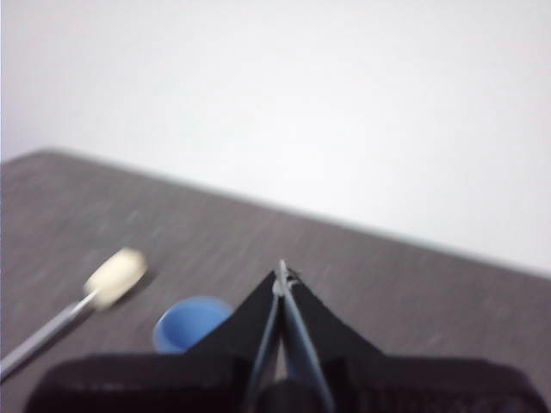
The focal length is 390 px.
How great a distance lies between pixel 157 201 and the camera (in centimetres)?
85.2

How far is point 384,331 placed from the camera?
58.8 cm

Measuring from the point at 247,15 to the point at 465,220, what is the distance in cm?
56.9

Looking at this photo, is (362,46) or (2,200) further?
(2,200)

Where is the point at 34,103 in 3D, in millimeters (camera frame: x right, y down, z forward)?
(-615, -253, 969)

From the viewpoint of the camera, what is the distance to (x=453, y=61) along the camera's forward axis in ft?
2.10

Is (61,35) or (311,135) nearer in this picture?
(311,135)

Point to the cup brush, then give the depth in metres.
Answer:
(82,306), 0.546 metres

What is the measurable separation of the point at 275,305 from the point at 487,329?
0.63 m

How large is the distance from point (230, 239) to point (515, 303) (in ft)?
1.72

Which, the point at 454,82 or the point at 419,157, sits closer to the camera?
the point at 454,82

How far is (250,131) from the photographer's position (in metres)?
0.82

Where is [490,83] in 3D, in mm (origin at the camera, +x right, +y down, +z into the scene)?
(341, -199, 640)

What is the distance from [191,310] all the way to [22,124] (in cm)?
86.6

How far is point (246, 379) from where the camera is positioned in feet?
0.23

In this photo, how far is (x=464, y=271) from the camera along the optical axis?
75.1 cm

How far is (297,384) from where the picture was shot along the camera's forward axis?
8.9cm

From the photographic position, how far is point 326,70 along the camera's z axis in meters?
0.71
